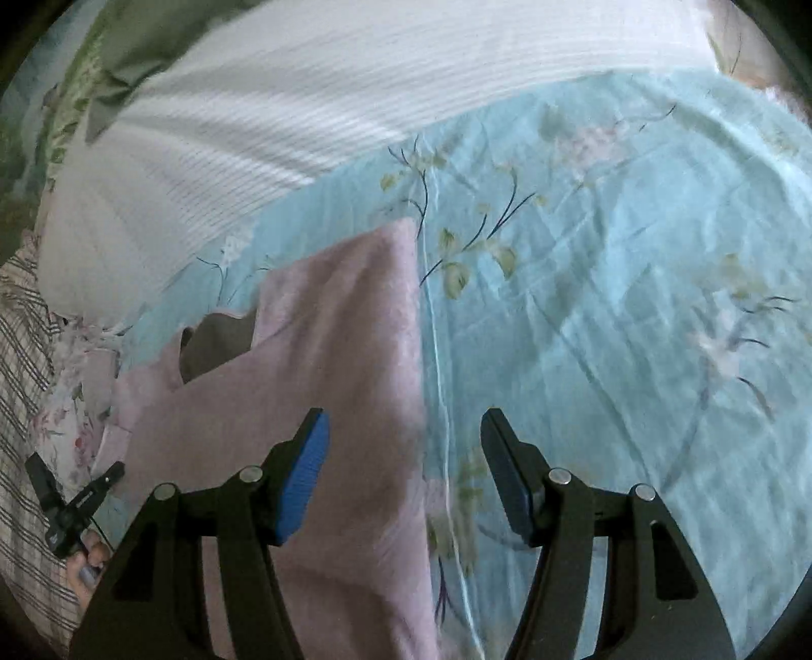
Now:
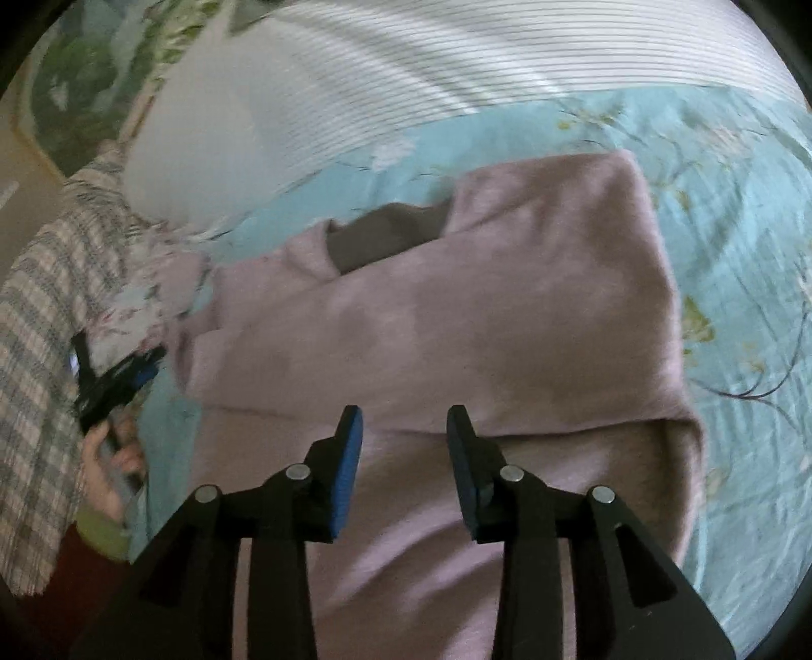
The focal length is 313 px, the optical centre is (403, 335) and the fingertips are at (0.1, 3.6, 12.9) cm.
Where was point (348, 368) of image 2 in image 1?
[193, 479]
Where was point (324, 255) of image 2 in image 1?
[178, 368]
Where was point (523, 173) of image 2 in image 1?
[313, 269]
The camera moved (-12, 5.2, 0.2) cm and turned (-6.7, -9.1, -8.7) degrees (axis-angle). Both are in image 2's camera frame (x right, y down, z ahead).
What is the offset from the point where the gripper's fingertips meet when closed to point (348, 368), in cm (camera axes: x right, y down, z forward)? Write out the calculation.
Same point in image 1: (193, 479)
Lens distortion: too large to triangulate
Depth: about 23.4 cm
Right of the camera = (x - centre x) * depth / focal length = (348 - 403) * 23.4 / 313 = -4.1 cm
Down from the camera = (y - centre y) * depth / focal length = (368 - 335) * 23.4 / 313 = 2.5 cm
Offset = (right, down, depth) - fingertips = (-4.1, 2.5, 23.4) - (0.1, 3.6, 12.9) = (-4.2, -1.1, 10.5) cm
Would the fingertips close on that exact spot? no
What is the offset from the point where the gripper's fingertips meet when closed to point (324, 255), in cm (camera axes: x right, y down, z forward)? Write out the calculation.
Same point in image 1: (178, 368)
Lens distortion: too large to triangulate
Depth: about 32.2 cm
Right of the camera: about -8.6 cm
Down from the camera: about -8.6 cm
Offset = (right, down, depth) - fingertips = (-8.6, -8.6, 32.2) - (0.1, 3.6, 12.9) = (-8.7, -12.2, 19.3) cm
Would the fingertips close on that exact spot? no
